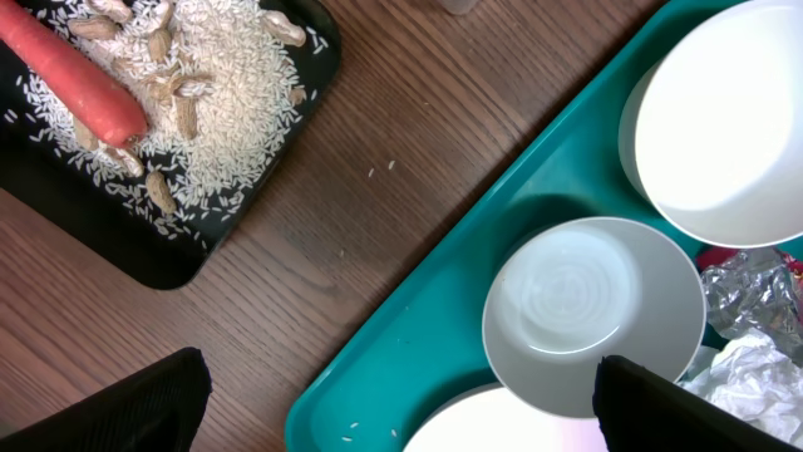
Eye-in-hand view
- What move in the gripper's own frame would carry the fingertips to the carrot located at x=95, y=98? Use cm. Reply in plain English.
- For the jaws to reach the carrot located at x=95, y=98, they need to travel 17.1 cm to the left, 3.7 cm up and 16.3 cm forward.
- how far do the fingers have to go forward to get to the bowl located at x=595, y=295
Use cm. Reply in plain English.
- Moving straight along its axis, the tool tip reaches the level of the bowl located at x=595, y=295 after 14.6 cm.
- Which one is the hand closer to, the teal tray located at x=410, y=362 or the black tray located at x=45, y=182? Reply in plain English.
- Of the teal tray located at x=410, y=362 and the black tray located at x=45, y=182, the one with less distance to the fingertips is the teal tray.
- Left or right: where is the bowl located at x=595, y=295 relative to the jaws? Reply in plain English.
- Relative to my fingers, the bowl located at x=595, y=295 is on my right.
